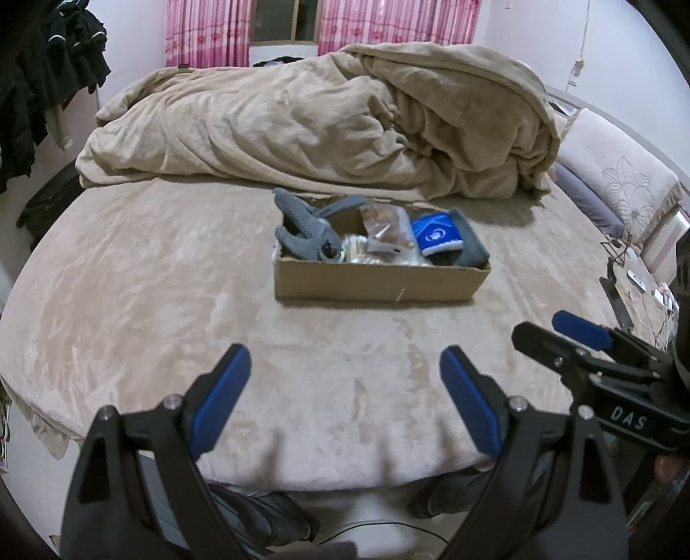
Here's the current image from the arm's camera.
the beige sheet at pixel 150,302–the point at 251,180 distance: 309 mm
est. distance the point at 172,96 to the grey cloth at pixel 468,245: 673 mm
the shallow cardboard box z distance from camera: 283 mm
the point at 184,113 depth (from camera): 390 mm
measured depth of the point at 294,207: 289 mm
